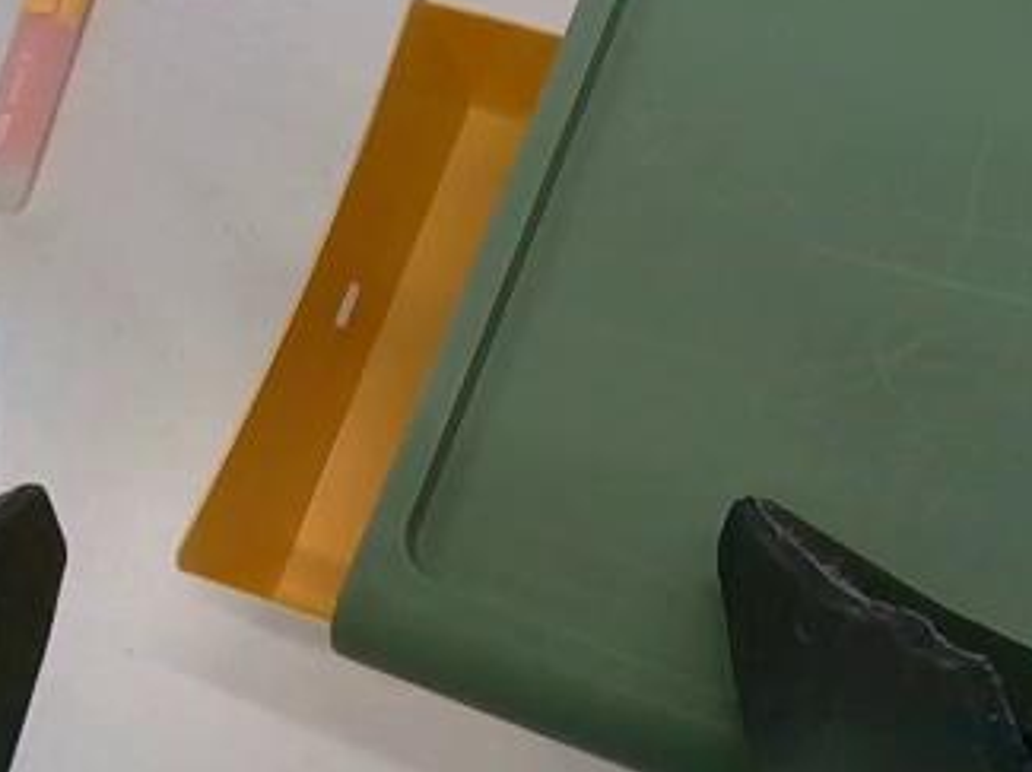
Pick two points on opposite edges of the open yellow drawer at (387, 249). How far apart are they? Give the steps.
Actual span ~ 18.6 cm
Opposite edges: (250, 591), (481, 16)
Span in the image = sqrt((481 - 250)**2 + (591 - 16)**2) = 620 px
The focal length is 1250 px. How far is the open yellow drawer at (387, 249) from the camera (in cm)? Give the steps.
Distance from the camera = focal length * actual span / span in the image = 1250 * 18.6 / 620 = 37.5 cm
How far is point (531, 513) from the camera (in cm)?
16.9
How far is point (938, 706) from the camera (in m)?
0.09
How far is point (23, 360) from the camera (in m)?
0.44
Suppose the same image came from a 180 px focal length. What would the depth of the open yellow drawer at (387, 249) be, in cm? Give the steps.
Distance from the camera = focal length * actual span / span in the image = 180 * 18.6 / 620 = 5.4 cm
